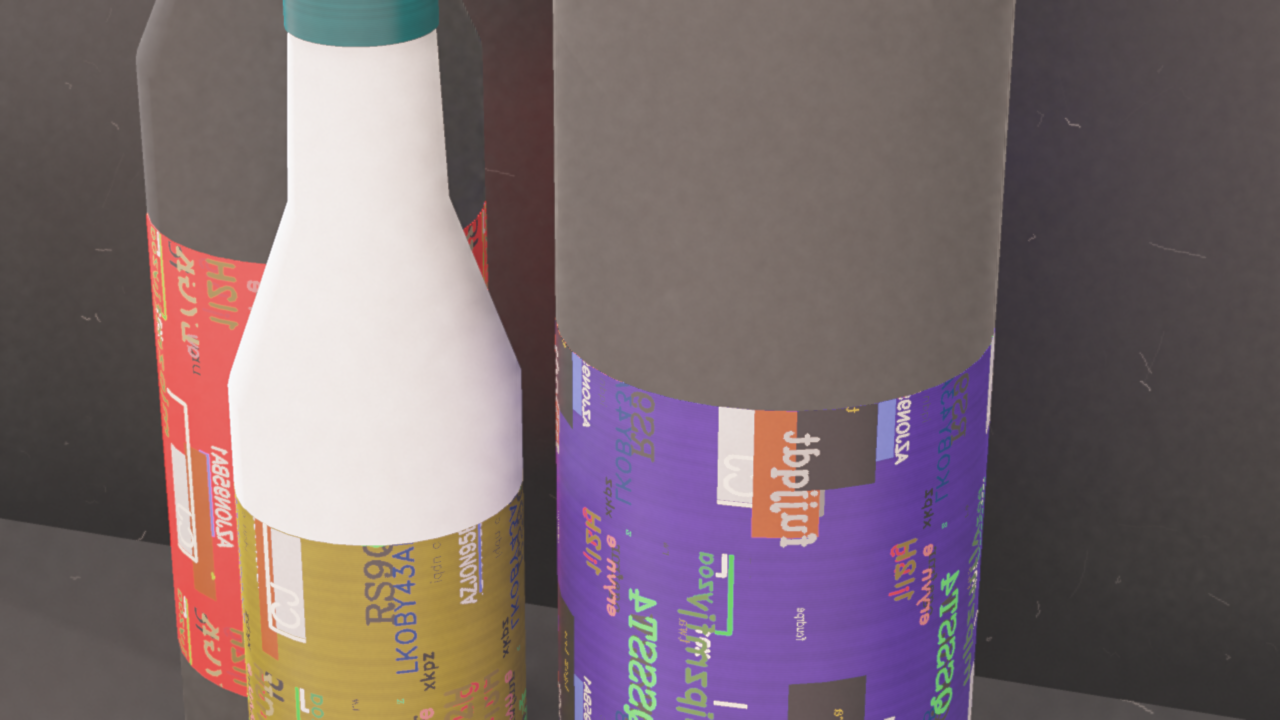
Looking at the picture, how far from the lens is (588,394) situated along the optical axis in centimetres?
54.3

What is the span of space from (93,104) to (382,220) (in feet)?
0.74

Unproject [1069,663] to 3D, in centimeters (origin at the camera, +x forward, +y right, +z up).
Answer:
(72.4, 11.1, -7.9)

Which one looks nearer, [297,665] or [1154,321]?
[297,665]

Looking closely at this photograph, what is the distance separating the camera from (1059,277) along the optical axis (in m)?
0.68

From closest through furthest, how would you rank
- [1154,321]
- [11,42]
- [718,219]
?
[718,219] < [1154,321] < [11,42]

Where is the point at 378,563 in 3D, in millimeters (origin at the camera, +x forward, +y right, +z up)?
(559, -52, -41)

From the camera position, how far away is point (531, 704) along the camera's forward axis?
72.0 centimetres

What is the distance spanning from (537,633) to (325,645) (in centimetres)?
18.8

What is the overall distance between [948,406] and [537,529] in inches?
9.39

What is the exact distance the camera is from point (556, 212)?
0.55 metres

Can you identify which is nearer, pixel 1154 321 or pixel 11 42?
pixel 1154 321

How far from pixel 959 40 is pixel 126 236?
0.32m

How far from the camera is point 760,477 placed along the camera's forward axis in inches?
20.80

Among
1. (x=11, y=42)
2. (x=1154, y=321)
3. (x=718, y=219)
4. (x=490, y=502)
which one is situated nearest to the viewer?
(x=718, y=219)

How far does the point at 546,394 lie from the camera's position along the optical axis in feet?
2.42

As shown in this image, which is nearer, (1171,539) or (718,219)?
(718,219)

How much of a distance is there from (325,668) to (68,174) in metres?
0.23

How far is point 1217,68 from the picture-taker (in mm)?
649

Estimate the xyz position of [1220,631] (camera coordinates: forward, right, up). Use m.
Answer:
(0.707, 0.147, -0.069)

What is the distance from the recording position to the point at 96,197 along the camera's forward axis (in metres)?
0.76

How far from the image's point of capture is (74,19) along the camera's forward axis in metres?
0.74
